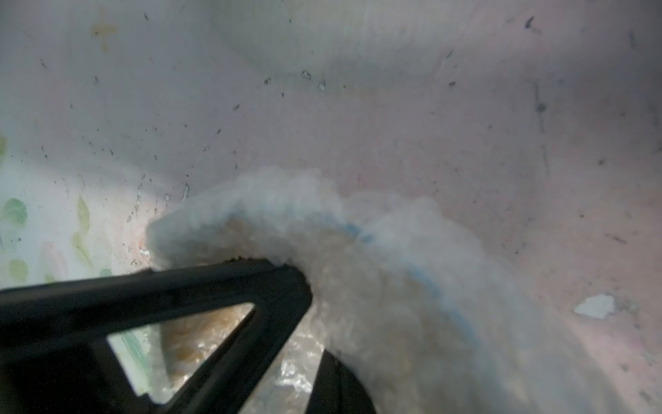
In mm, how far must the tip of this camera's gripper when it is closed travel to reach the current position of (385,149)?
80

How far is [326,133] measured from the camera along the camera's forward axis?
10.9 centimetres

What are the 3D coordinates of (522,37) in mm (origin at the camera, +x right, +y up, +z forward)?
(66, 56, 79)

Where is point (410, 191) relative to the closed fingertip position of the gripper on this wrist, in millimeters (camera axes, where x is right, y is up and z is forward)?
(34, 59, 7)

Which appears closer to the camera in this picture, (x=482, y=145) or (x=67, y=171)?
(x=482, y=145)

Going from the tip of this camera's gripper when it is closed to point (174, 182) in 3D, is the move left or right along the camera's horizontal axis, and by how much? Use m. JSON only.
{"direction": "left", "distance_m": 0.101}

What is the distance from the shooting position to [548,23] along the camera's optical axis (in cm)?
7.7

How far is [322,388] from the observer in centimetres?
6.8

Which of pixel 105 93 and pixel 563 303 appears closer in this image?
pixel 563 303

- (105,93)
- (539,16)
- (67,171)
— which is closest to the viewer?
(539,16)

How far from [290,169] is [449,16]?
3.41 inches

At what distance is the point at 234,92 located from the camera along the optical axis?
121 millimetres

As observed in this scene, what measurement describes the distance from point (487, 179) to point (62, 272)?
0.351 meters

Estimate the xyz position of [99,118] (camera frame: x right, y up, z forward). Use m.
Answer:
(-0.160, 0.060, 0.159)

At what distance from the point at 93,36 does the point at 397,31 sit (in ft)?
0.615

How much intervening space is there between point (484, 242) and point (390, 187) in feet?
0.143

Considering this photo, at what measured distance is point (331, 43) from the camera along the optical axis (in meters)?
0.100

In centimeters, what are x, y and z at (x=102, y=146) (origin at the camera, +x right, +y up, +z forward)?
(-16.2, 4.3, 16.4)

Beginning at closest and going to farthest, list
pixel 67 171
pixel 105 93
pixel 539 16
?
pixel 539 16, pixel 105 93, pixel 67 171

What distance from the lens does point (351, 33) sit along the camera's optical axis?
97 millimetres

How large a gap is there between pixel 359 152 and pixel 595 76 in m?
0.081

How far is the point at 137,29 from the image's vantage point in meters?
0.133

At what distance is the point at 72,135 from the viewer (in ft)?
0.568

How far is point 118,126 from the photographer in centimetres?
15.5

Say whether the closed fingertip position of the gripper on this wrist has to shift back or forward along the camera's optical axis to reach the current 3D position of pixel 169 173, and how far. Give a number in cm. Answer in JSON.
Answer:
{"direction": "forward", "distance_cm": 5.3}

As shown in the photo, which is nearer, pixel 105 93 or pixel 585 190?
pixel 585 190

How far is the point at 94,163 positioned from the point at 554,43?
0.267m
